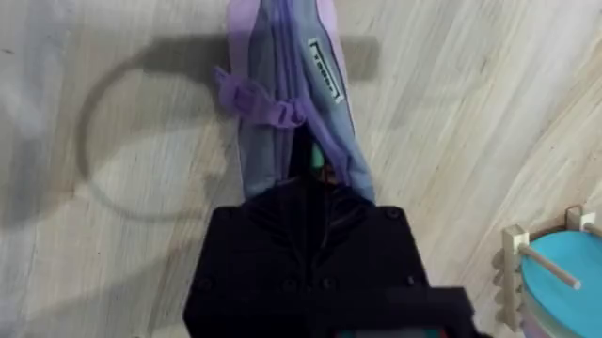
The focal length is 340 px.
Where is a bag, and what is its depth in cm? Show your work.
Pixel: (283, 87)
Opposite edges: (237, 114), (346, 90)
Apparent size = sqrt((346 - 237)**2 + (114 - 90)**2) = 112 px
Physical size ~ 6.0 cm
Distance from the camera = focal length * physical size / apparent size = 340 * 6.0 / 112 = 18.2 cm
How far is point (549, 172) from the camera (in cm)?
31.7
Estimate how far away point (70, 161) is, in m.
0.243
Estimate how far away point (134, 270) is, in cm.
28.0
